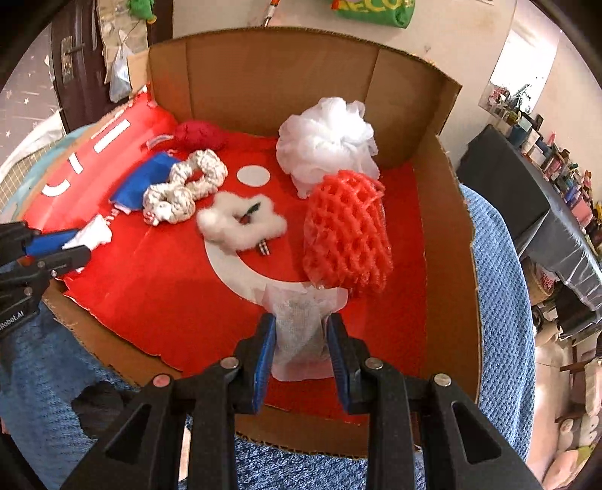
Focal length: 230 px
Input: The point at [177, 341] or the point at [138, 380]: which one is farther away from the camera?
Output: The point at [177, 341] is further.
Input: From the camera's point of view, is the point at [178, 438] more than 27mm away?
Output: Yes.
Input: please estimate depth for the point at [113, 232]
Output: Looks like 151mm.
